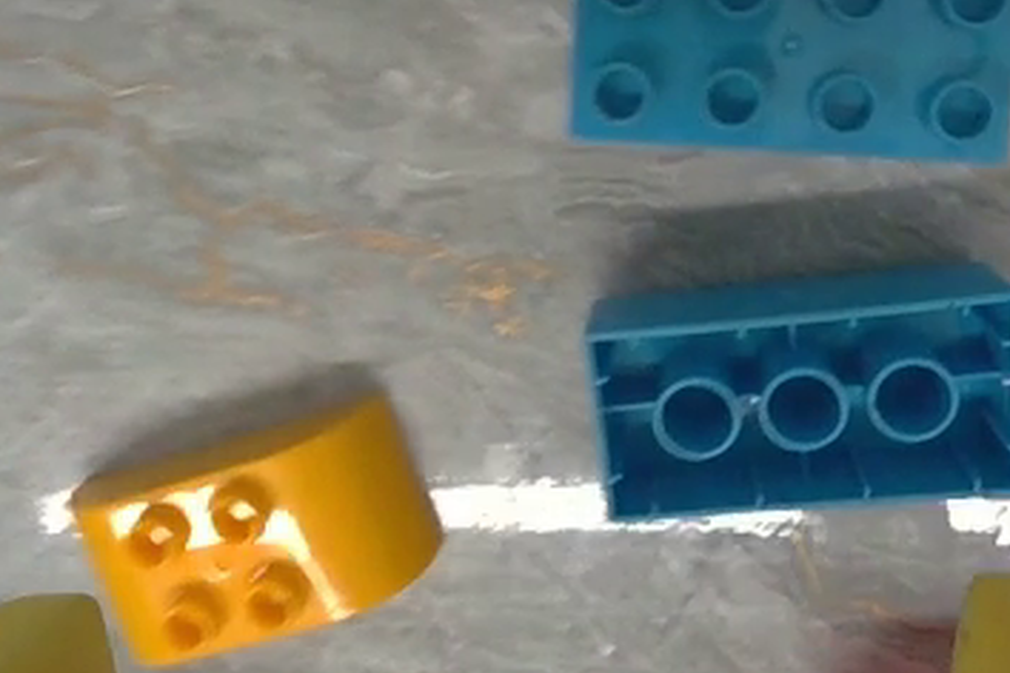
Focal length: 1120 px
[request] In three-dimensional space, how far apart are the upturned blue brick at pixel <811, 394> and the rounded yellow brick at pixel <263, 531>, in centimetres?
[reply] Somewhere around 9.3 centimetres.
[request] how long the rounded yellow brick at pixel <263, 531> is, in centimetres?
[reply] around 5.9 centimetres
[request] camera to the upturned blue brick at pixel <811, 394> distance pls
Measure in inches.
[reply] Close to 6.8 inches.
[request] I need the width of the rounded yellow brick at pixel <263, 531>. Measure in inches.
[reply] Best guess: 1.4 inches.
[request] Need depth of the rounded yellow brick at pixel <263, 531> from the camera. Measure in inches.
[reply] 7.4 inches from the camera.
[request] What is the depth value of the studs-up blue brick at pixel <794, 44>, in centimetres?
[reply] The depth is 15.9 centimetres.
